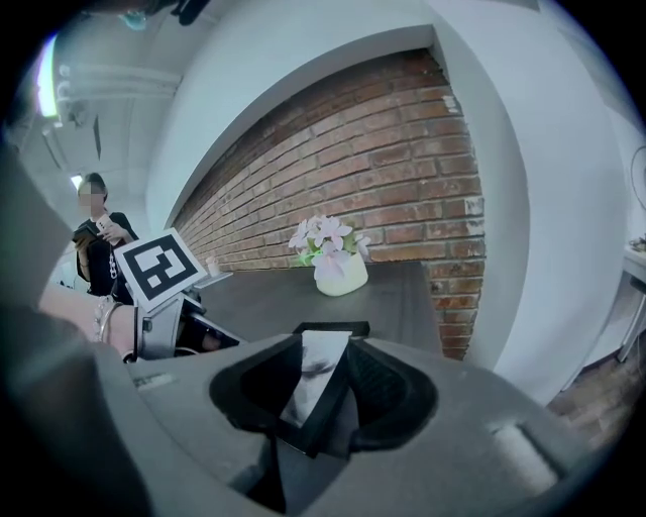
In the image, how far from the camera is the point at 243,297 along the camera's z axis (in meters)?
0.440

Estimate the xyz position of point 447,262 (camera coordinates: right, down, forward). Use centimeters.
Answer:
(36.6, 1.2, 38.0)

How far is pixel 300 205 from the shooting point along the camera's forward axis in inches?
22.12

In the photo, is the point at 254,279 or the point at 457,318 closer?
the point at 457,318

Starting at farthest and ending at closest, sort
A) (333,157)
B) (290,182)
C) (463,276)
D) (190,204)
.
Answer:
(190,204) > (290,182) > (333,157) > (463,276)

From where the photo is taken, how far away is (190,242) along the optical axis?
4.200 feet

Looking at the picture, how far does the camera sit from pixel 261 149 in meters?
0.571

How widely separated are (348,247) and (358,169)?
0.887 ft

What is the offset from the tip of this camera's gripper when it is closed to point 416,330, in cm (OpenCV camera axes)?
(13.4, 4.7, 7.3)

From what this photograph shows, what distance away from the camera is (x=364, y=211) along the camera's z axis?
46.2cm

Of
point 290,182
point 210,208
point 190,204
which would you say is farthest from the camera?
point 190,204

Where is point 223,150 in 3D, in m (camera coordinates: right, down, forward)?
(-0.520, -0.556, 0.610)

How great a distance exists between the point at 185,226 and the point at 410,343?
6.464 feet

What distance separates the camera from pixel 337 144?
0.433 m

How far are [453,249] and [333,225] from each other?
1.189 feet

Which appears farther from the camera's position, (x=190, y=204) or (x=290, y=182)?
(x=190, y=204)

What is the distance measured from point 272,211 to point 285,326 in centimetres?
52.6

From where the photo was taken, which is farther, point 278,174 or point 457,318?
point 278,174

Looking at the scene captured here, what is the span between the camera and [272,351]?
0.249 feet

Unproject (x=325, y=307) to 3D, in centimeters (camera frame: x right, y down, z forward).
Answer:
(0.3, 10.0, 29.9)

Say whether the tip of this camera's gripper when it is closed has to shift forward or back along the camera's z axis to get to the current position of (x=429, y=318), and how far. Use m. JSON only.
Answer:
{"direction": "forward", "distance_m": 0.085}

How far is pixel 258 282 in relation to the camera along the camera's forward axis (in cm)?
56.7

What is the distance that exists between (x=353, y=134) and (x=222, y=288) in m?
0.773

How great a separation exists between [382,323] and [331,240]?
171 mm

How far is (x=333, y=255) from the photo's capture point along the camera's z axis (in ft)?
0.810

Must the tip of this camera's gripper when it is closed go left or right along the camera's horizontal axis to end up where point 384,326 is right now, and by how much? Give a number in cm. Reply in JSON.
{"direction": "right", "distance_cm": 9.6}

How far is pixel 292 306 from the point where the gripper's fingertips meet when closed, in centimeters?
24.0
